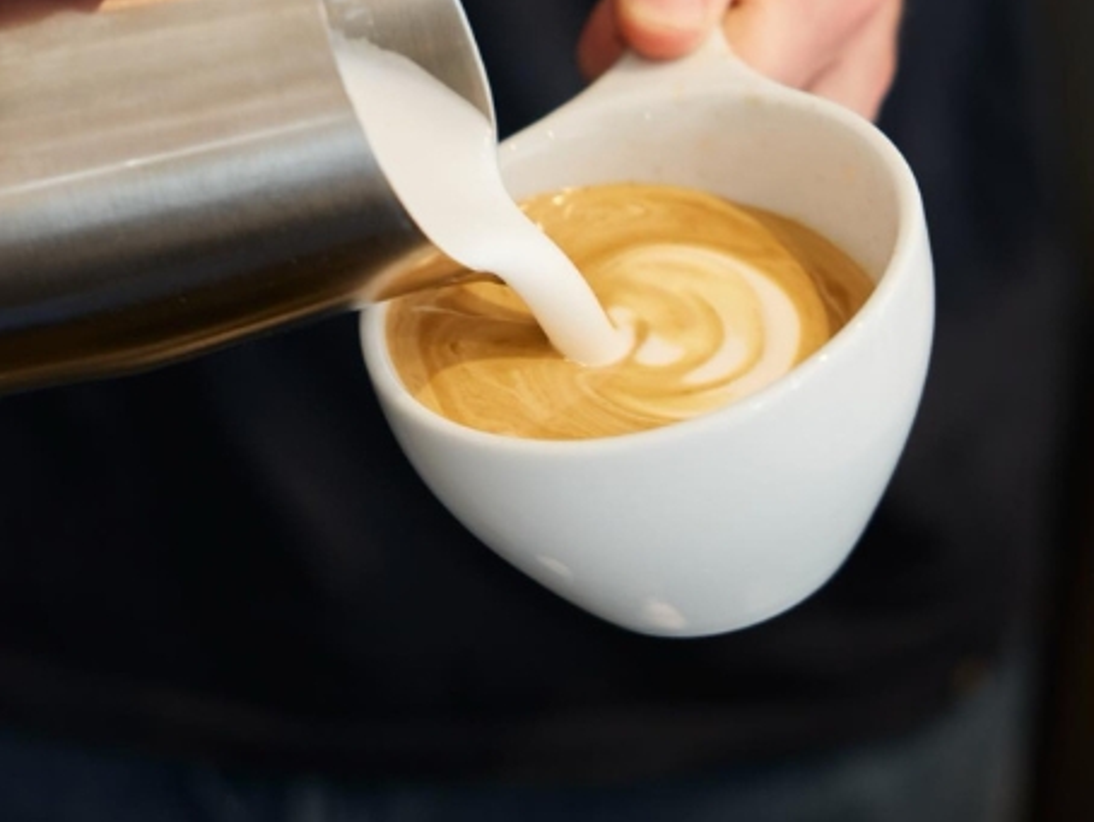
What's the depth of the stainless steel milk pitcher in this frame? Roughly is fine. Reply in plain English.
Answer: 407mm from the camera.
Which is nearer in depth, the cup rim or the surface at (369, 512)? Reply in plain English.
Answer: That would be the cup rim.
From where this photo was taken, how far away is the surface at (340, 148)? Roughly is fine. Reply in plain English.
Answer: Around 407mm.
I'd like the distance from the camera to the white ceramic cup. Roughly is fine. Reply in plain English.
Answer: Roughly 409mm.
Could you estimate how far the surface at (625, 194) is from the camera? Roughly is fine. Reply in plain English.
Answer: Its depth is about 499mm.
